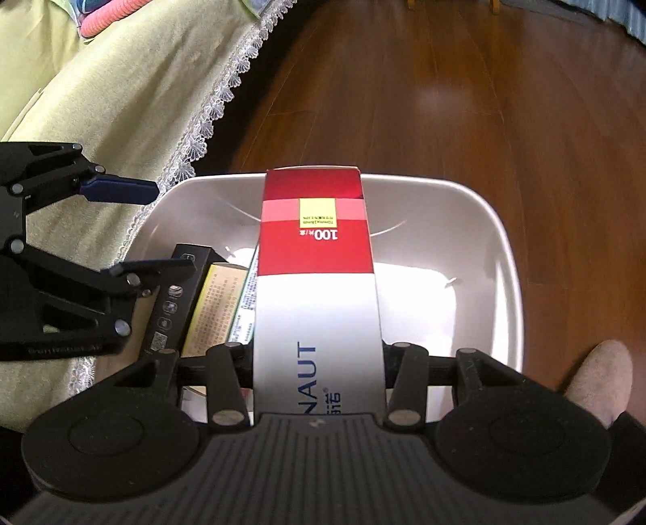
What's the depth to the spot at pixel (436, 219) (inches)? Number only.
8.0
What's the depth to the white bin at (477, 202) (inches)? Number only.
6.4
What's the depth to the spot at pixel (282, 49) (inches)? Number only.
35.6
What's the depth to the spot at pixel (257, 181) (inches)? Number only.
9.0
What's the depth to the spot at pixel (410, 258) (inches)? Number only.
10.2
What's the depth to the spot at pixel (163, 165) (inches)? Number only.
18.1
